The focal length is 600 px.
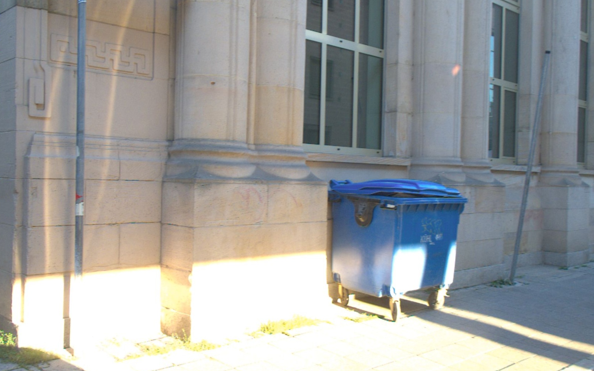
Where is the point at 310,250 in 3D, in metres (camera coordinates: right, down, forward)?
(0.13, 0.59, 5.79)

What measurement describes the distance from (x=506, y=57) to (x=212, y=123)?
24.5ft

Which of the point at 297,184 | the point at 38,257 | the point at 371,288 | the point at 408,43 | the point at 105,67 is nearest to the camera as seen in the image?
the point at 38,257

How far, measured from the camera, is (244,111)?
5354mm

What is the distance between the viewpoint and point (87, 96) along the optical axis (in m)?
4.82

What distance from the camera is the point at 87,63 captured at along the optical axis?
190 inches

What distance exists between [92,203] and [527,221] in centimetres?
600

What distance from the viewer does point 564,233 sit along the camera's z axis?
1007cm

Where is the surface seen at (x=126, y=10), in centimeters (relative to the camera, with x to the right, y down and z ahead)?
(-146, -142, 511)

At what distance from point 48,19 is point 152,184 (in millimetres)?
1492

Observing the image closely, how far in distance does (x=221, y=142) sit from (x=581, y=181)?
7490mm

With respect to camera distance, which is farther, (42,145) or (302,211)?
(302,211)

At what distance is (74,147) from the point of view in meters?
4.74

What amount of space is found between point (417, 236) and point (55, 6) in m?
3.84

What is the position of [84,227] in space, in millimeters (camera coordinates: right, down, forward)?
(-1617, 306, 4549)

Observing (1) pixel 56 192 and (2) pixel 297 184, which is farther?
(2) pixel 297 184

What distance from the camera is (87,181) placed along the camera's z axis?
479 centimetres

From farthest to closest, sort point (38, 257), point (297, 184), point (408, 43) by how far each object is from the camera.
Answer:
point (408, 43)
point (297, 184)
point (38, 257)

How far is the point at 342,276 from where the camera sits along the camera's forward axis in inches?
258

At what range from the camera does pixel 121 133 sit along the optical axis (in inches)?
200

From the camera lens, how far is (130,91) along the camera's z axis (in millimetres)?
5122

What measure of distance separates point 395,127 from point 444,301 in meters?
2.29

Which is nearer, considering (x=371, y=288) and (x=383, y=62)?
(x=371, y=288)
